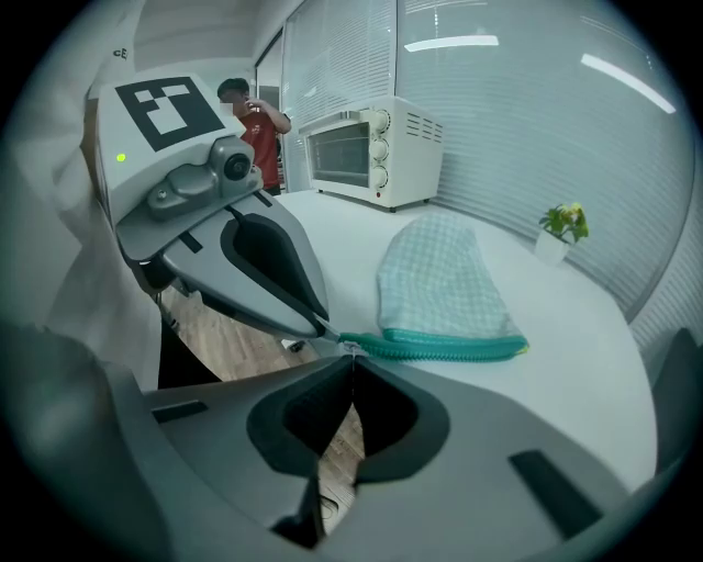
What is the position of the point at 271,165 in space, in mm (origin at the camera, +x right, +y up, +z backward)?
(-535, 747, -899)

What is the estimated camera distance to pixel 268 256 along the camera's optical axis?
12.1cm

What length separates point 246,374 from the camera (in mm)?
764

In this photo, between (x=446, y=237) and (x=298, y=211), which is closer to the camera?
(x=446, y=237)

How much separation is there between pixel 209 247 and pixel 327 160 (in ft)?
1.780

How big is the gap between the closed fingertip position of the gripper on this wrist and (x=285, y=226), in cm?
10.3

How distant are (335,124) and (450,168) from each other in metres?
0.392

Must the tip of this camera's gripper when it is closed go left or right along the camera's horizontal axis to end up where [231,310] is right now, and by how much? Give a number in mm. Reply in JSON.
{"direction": "left", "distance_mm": 58}

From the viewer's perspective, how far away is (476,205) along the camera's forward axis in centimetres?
44.7

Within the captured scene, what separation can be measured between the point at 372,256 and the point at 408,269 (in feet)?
0.228

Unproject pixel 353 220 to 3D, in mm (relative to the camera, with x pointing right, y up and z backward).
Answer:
(-1, 134, -364)

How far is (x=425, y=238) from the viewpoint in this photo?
190 mm

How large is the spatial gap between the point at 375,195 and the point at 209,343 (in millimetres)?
1322

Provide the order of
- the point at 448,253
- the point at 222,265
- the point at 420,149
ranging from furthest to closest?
1. the point at 420,149
2. the point at 448,253
3. the point at 222,265

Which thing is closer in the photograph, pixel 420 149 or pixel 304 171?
pixel 420 149

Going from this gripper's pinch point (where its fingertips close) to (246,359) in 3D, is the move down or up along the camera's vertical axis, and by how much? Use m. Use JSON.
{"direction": "down", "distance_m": 0.428}

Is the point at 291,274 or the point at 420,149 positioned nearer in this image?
the point at 291,274

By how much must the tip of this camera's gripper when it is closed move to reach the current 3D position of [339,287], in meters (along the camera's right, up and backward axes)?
(-0.008, 0.044, -0.080)

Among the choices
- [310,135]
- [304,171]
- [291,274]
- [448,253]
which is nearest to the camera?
[291,274]

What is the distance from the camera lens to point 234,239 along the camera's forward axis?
9.4cm

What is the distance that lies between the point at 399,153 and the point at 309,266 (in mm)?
360

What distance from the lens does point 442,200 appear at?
52.2cm

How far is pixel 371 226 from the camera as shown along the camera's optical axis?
1.097 feet

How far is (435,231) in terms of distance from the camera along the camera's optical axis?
19.1cm

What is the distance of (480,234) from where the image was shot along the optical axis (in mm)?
339

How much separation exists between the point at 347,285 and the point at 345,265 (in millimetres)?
43

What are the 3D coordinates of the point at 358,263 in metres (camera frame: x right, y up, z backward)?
(0.007, 0.021, -0.224)
